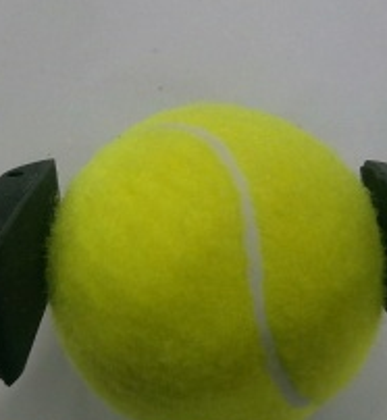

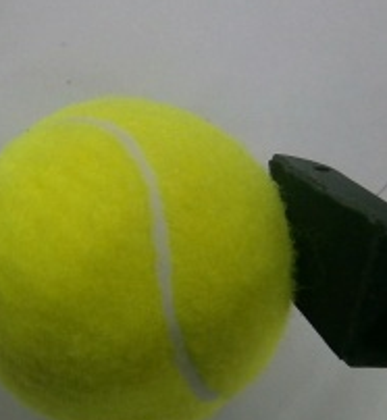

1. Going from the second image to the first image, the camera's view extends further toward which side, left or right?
Left
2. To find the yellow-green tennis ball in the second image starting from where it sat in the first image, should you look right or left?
Left
